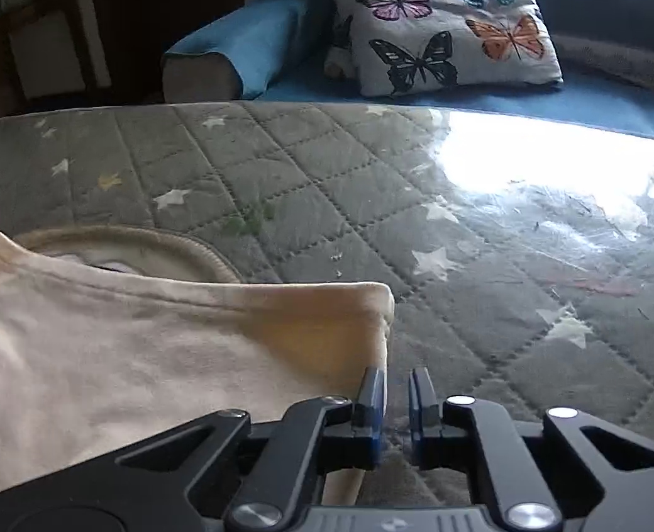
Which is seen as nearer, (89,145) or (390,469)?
(390,469)

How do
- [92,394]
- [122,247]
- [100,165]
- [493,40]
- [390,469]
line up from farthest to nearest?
1. [493,40]
2. [100,165]
3. [122,247]
4. [92,394]
5. [390,469]

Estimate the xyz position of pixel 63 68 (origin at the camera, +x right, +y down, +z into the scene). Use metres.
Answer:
(-1.469, -1.047, 2.101)

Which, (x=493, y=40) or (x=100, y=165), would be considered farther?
(x=493, y=40)

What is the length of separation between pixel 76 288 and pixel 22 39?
106.02 inches

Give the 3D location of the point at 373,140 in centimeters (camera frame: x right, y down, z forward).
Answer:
(3.3, -9.1, 33.2)

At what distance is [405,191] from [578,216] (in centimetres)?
10.7

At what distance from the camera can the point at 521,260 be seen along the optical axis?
22.7 centimetres

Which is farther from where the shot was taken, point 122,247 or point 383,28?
point 383,28

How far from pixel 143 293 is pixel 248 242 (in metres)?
0.065

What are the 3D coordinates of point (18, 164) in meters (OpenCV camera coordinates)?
(-0.316, -0.100, 0.392)

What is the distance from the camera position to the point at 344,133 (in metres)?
0.344

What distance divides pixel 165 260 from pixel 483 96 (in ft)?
3.612

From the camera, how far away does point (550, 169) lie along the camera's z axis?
0.943ft

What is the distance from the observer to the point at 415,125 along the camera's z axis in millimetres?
345

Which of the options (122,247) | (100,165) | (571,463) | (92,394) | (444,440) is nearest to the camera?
(571,463)

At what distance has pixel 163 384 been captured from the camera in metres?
0.192

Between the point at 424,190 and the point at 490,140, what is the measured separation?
8.7 cm

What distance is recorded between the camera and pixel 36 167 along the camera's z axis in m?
0.378

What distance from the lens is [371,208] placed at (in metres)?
0.270

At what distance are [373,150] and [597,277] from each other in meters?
0.175

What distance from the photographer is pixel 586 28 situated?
4.069 ft

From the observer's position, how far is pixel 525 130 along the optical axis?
1.082 ft
